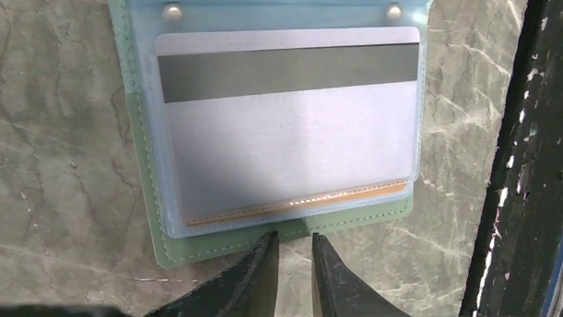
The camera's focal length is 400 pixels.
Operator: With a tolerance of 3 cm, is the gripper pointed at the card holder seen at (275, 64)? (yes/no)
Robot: no
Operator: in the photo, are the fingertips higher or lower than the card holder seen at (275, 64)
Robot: lower
